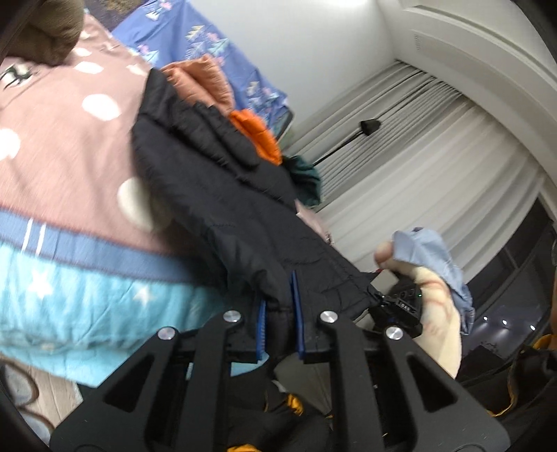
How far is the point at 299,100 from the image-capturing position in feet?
5.619

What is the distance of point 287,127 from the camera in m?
1.647

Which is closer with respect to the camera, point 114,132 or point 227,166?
point 114,132

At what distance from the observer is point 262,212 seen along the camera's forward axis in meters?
0.380

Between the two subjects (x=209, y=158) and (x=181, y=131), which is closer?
(x=181, y=131)

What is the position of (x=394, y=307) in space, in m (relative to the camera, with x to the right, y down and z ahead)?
(0.241, 0.181, 0.381)

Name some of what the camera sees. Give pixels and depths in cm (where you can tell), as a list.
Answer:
- blue patterned sheet (194,38)
- large black quilted jacket (222,195): 30.2 cm

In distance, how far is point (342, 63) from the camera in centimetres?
153.0

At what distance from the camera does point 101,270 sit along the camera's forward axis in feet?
0.380

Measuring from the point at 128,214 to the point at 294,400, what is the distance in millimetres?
379

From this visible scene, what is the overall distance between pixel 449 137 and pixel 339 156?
98.7cm

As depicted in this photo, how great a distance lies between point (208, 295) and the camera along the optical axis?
0.200 metres

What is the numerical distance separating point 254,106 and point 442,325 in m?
1.570

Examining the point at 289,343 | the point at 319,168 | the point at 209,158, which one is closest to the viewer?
the point at 289,343

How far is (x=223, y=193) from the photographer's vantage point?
304 mm

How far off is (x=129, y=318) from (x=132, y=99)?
1.143ft

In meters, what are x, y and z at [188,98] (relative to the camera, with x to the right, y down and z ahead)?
(-0.245, -0.330, 0.467)

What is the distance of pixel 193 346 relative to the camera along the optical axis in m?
0.065
